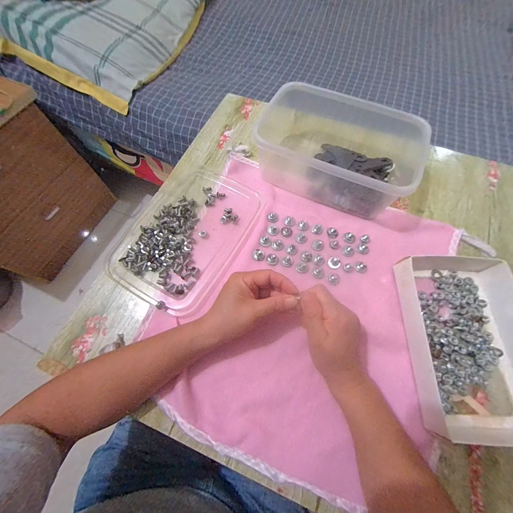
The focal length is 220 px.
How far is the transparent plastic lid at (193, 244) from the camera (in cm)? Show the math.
Edges: (230, 180), (140, 299)
Physical span ≈ 24.0 cm
Span in pixels = √((230 - 140)² + (299 - 180)²) = 149 px
Depth = focal length · physical span / span in pixels = 220 · 24.0 / 149 = 35.4 cm
